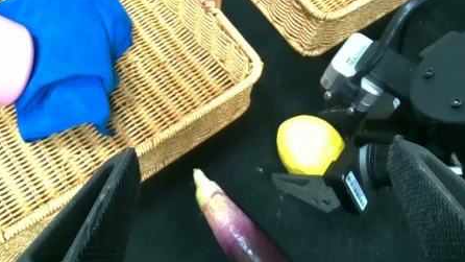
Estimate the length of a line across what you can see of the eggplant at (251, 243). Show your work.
Physical size ≈ 3.8 cm
Edges: (231, 259), (264, 234)
Apparent size = √((264 − 231)² + (259 − 234)²) = 41 px
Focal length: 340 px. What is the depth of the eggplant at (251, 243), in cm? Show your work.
Depth = focal length × physical size / apparent size = 340 × 3.8 / 41 = 31.5 cm
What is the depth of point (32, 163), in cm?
33.0
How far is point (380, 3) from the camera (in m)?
0.420
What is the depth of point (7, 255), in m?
0.275
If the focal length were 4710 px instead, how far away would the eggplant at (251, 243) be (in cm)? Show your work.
Depth = focal length × physical size / apparent size = 4710 × 3.8 / 41 = 436.5 cm
